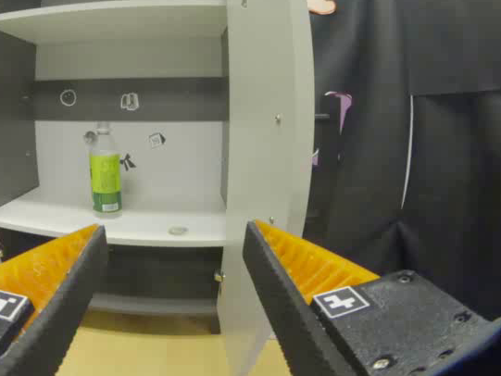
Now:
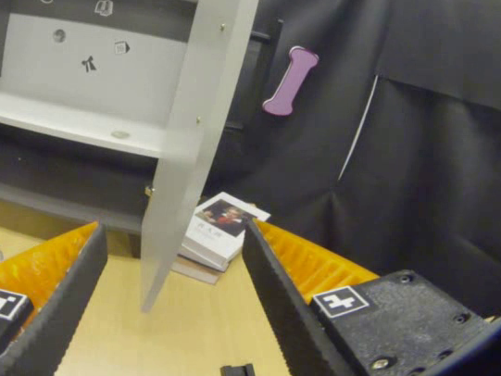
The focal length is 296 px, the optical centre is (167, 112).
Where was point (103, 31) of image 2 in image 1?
[134, 125]
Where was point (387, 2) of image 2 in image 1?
[396, 17]
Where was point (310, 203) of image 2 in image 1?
[379, 237]
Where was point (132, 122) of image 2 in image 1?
[187, 216]
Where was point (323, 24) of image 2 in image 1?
[346, 60]
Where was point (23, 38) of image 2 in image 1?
[54, 145]
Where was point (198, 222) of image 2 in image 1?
hidden
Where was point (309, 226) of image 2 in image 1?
[385, 261]
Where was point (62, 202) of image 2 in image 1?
[133, 302]
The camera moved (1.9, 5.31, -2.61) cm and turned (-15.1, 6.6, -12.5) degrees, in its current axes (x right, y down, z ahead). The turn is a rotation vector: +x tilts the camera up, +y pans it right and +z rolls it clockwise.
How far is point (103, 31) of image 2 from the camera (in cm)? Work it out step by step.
Match in image 1: (134, 125)
Lens distortion: too large to triangulate
Depth by eye ~ 72.5 cm
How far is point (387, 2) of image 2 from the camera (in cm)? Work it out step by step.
Match in image 1: (396, 17)
Lens distortion: too large to triangulate
Depth by eye ~ 90.9 cm
